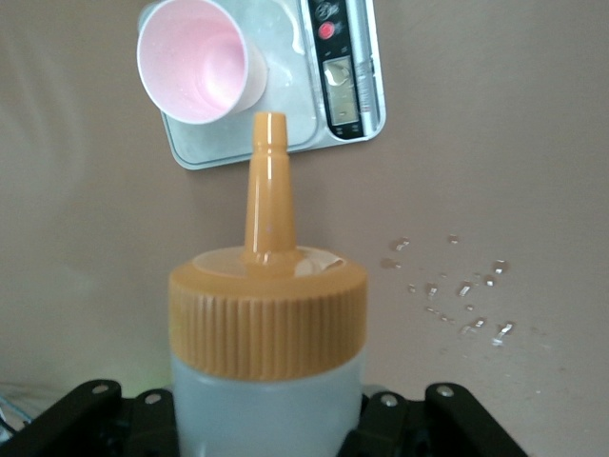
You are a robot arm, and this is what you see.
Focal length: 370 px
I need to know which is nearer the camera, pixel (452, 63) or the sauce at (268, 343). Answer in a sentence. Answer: Comparing how far pixel (452, 63) and the sauce at (268, 343) are from the camera, the nearer is the sauce at (268, 343).
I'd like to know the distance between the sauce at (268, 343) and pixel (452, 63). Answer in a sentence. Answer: A straight line from the sauce at (268, 343) to pixel (452, 63) would be 32.1 cm long.
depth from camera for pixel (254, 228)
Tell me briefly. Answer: Pixel (254, 228) lies at roughly 31.5 cm from the camera.
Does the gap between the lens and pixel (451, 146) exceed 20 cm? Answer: Yes.
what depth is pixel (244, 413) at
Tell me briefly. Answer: Pixel (244, 413) lies at roughly 8.5 cm from the camera.
